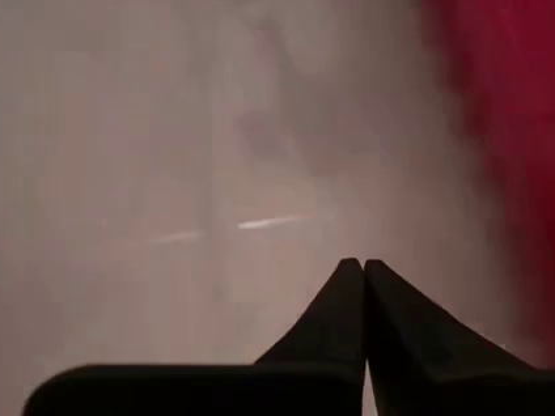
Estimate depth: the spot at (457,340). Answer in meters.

~0.064 m

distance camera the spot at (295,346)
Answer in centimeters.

~6.5 cm

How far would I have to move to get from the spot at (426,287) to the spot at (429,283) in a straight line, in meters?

~0.004 m

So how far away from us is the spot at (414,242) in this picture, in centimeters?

~27.0 cm

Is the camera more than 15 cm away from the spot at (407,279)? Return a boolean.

True

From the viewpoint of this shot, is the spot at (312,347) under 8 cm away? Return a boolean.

True

